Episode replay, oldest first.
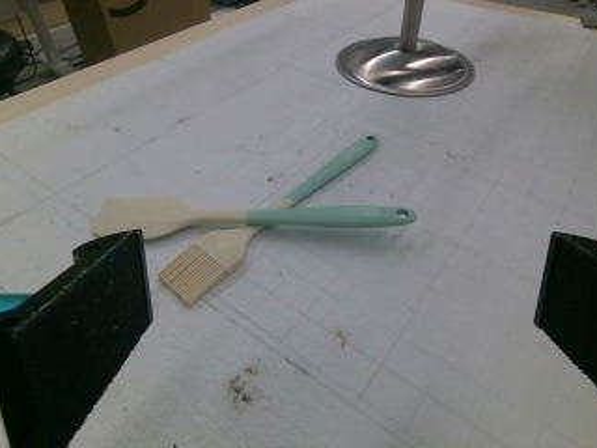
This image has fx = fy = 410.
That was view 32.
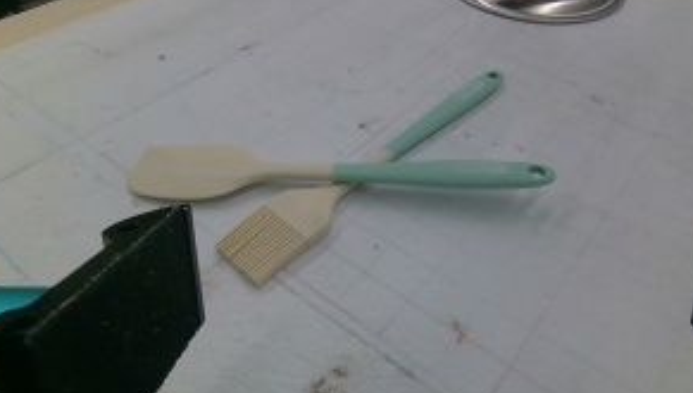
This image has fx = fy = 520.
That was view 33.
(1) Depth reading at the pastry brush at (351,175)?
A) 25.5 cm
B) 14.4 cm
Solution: A
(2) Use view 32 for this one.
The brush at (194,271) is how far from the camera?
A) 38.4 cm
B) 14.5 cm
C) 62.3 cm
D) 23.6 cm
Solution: D
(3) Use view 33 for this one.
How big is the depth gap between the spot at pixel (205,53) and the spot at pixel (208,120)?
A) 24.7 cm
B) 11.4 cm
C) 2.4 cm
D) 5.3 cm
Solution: D
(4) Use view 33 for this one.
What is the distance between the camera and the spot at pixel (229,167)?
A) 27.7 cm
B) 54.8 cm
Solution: A
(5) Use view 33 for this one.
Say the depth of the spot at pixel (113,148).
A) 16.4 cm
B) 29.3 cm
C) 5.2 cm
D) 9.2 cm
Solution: B
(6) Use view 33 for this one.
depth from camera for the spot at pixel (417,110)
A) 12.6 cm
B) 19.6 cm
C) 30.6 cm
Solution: C
